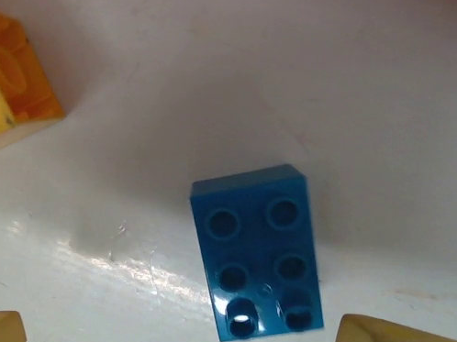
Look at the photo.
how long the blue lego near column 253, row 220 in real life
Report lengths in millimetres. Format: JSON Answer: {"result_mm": 49}
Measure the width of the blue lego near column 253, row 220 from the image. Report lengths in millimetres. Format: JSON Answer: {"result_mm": 31}
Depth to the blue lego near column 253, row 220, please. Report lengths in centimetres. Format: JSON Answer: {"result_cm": 10.0}
